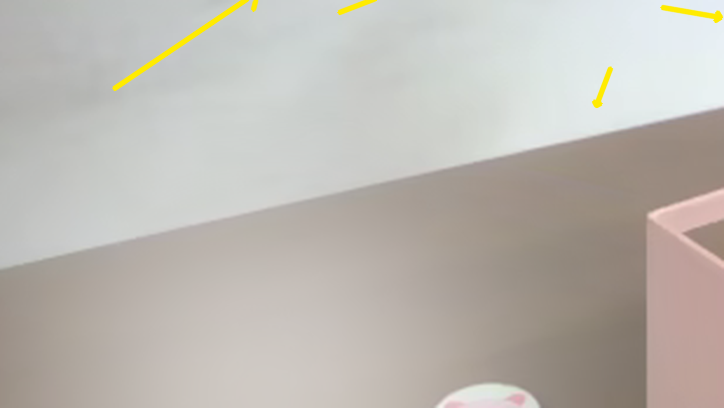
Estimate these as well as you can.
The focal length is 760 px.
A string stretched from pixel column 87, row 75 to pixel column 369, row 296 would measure 28.6 cm.
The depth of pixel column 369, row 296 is 47.8 cm.
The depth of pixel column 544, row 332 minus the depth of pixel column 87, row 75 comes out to -18.2 cm.
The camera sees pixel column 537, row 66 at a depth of 60.8 cm.
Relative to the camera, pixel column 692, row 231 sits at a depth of 29.3 cm.
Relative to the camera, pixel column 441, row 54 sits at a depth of 60.0 cm.
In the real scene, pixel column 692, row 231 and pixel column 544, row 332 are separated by 13.1 cm, point to point.
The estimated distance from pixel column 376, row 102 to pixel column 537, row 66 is 12.8 cm.
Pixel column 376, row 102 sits 61.1 cm from the camera.
